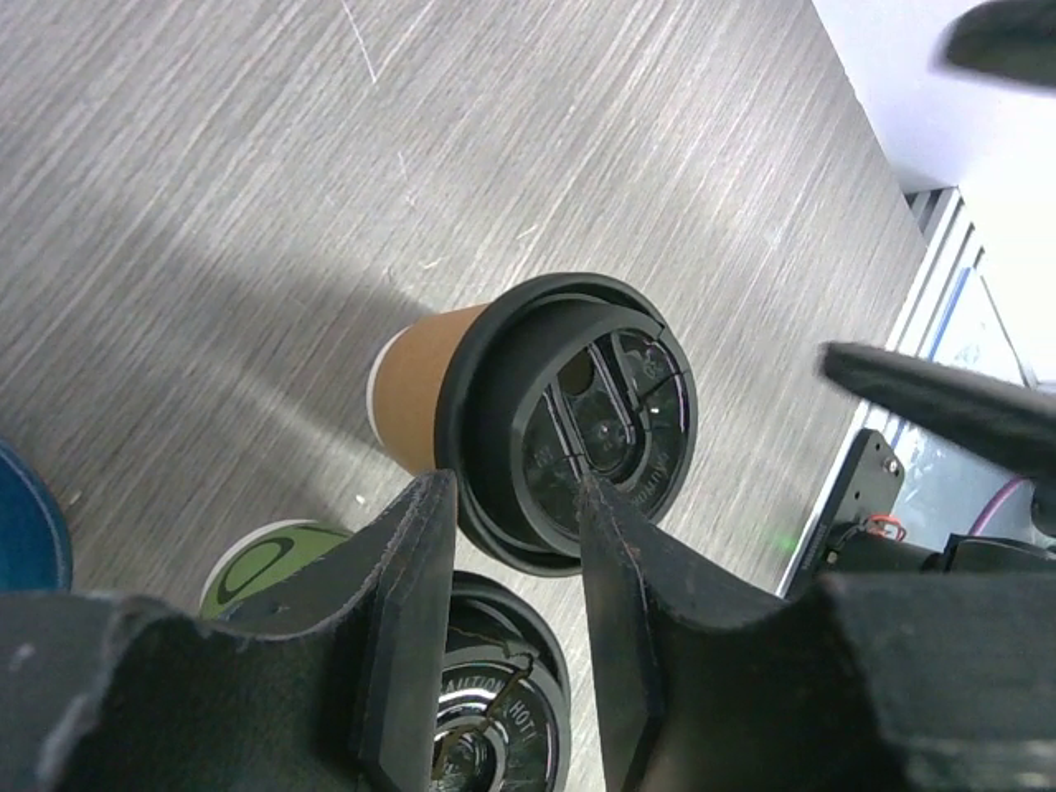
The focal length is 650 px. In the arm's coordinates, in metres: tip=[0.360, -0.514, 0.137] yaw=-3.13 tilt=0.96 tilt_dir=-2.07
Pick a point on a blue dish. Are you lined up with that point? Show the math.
Blue dish: at (35, 537)
Spot straight below the gripper: (479, 468)
Offset right in the image ≈ -0.092 m
Offset up in the image ≈ -0.019 m
Image right, in the arm's axes = (cos(yaw), sin(yaw)) = (cos(-3.13), sin(-3.13)) = (-1.000, -0.012)
Image up, in the arm's axes = (-sin(yaw), cos(yaw)) = (0.012, -1.000)
Move = offset right · image right + offset up · image up = -0.092 · (-1.000, -0.012) + (-0.019) · (0.012, -1.000) = (0.092, 0.020) m
New position = tip + move = (0.360, -0.514) + (0.092, 0.020) = (0.452, -0.494) m
Length of the move = √(0.092² + 0.020²) = 0.094 m
Lined up (within 0.02 m)? 0.094 ≥ 0.02, so no
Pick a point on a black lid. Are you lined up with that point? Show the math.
Black lid: at (570, 380)
Spot straight below the gripper: (479, 468)
Offset right in the image ≈ 0.027 m
Offset up in the image ≈ 0.022 m
Image right, in the arm's axes = (cos(yaw), sin(yaw)) = (cos(-3.13), sin(-3.13)) = (-1.000, -0.012)
Image up, in the arm's axes = (-sin(yaw), cos(yaw)) = (0.012, -1.000)
Move = offset right · image right + offset up · image up = 0.027 · (-1.000, -0.012) + 0.022 · (0.012, -1.000) = (-0.027, -0.022) m
New position = tip + move = (0.360, -0.514) + (-0.027, -0.022) = (0.333, -0.536) m
Length of the move = √((-0.027)² + (-0.022)²) = 0.035 m
Lined up (within 0.02 m)? 0.035 ≥ 0.02, so no
